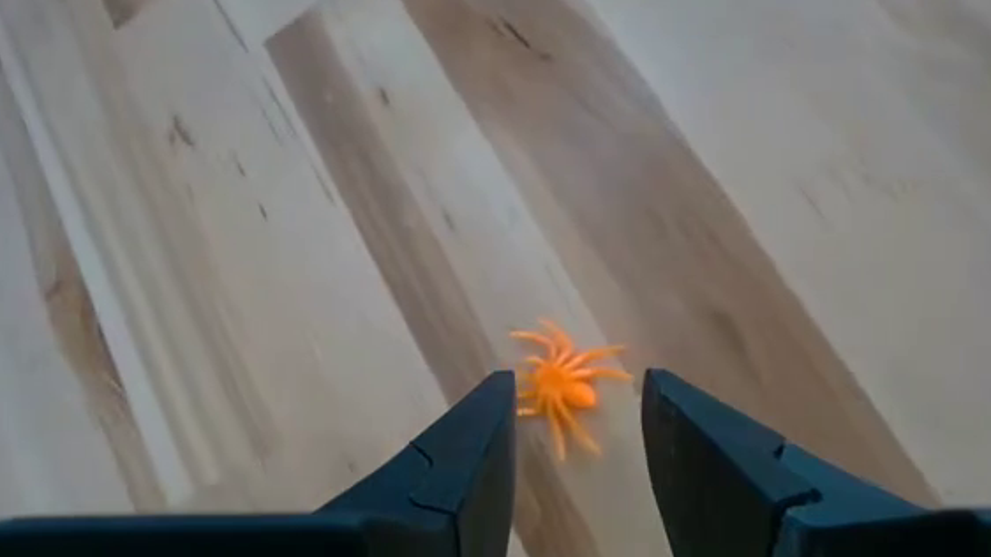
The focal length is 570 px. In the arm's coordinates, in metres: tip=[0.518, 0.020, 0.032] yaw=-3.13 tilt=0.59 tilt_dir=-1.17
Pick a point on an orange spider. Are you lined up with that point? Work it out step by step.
Orange spider: pixel (559, 390)
Spot straight below the gripper: (609, 395)
Error right in the image ≈ -0.013 m
Error up in the image ≈ 0.001 m
Image right, in the arm's axes = (cos(yaw), sin(yaw)) = (cos(-3.13), sin(-3.13)) = (-1.000, -0.012)
Image up, in the arm's axes = (-sin(yaw), cos(yaw)) = (0.012, -1.000)
Move = error right × image right + error up × image up = -0.013 × (-1.000, -0.012) + 0.001 × (0.012, -1.000) = (0.013, -0.001) m
New position = tip + move = (0.518, 0.020) + (0.013, -0.001) = (0.531, 0.019) m
Length of the move = √(0.013² + (-0.001)²) = 0.013 m
Lined up (within 0.02 m)? 0.013 < 0.02, so yes
